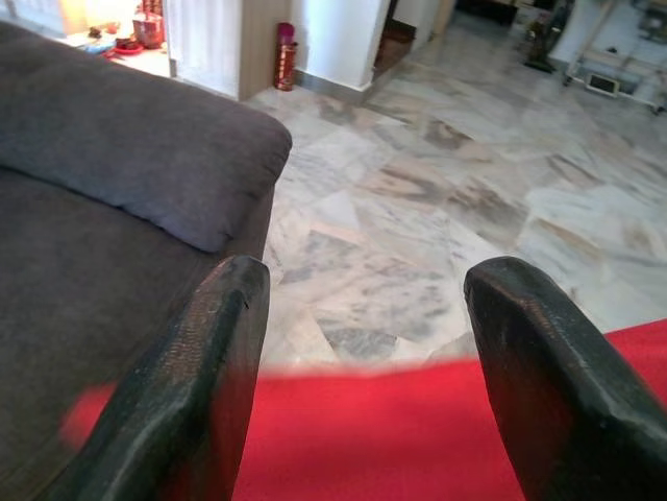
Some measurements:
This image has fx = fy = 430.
Q: need distance the point at column 10, row 406 to the point at column 497, row 266
(A) 72.0 centimetres
(B) 50.4 centimetres
A: (B) 50.4 centimetres
Q: What's the distance from my viewpoint to the point at column 497, row 266?
(A) 14.3 centimetres
(B) 9.0 centimetres
A: (B) 9.0 centimetres
Q: Quick one: the point at column 345, row 302 nearer the lens than the point at column 112, row 138?
(A) Yes
(B) No
A: (B) No
Q: Camera-to-point at column 10, row 406 range?
(A) 186.6 centimetres
(B) 41.4 centimetres
(C) 87.9 centimetres
A: (B) 41.4 centimetres
Q: Camera-to-point at column 129, row 116 range?
(A) 62.0 centimetres
(B) 108.7 centimetres
(C) 35.4 centimetres
A: (A) 62.0 centimetres
Q: Okay, how far behind the point at column 129, row 170 does the point at column 316, row 257 sit?
(A) 187.2 centimetres
(B) 64.3 centimetres
(C) 319.5 centimetres
(D) 109.7 centimetres
A: (B) 64.3 centimetres
